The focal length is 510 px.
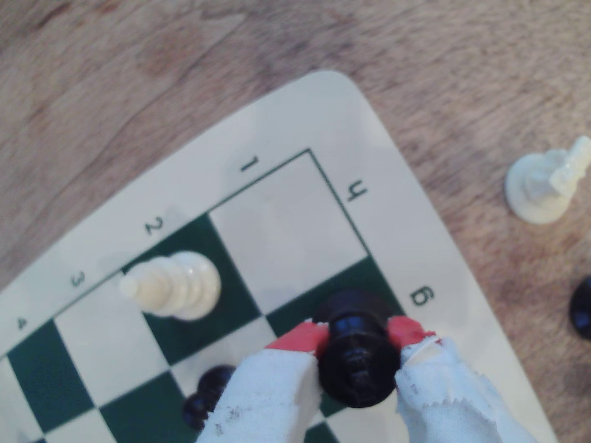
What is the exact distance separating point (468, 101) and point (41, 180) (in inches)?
6.38

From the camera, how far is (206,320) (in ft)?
0.516

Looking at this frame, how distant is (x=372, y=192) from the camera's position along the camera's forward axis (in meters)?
0.153

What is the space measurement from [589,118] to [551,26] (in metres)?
0.038

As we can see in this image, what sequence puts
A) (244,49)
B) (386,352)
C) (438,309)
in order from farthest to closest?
(244,49), (438,309), (386,352)

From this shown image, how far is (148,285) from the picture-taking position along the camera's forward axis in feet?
0.403

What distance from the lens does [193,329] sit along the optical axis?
0.517 feet

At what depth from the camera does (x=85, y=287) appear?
0.167 meters

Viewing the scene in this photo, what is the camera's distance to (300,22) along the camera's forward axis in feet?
0.543

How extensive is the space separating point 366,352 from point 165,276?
0.183 ft

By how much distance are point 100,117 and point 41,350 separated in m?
0.094

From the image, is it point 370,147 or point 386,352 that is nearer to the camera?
point 386,352

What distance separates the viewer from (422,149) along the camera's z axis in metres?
0.153

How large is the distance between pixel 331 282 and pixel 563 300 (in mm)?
74

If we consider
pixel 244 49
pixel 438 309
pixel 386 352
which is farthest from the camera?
pixel 244 49

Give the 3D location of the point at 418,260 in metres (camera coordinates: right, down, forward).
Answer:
(0.036, 0.012, 0.148)

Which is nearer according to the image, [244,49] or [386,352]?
[386,352]

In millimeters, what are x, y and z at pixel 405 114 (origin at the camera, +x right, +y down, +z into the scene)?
(34, -34, 155)

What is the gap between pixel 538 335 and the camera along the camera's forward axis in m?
0.139

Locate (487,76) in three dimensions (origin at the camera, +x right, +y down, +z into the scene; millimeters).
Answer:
(63, -49, 152)

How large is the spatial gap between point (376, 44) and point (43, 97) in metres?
0.138

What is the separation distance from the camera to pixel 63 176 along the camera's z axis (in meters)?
0.175
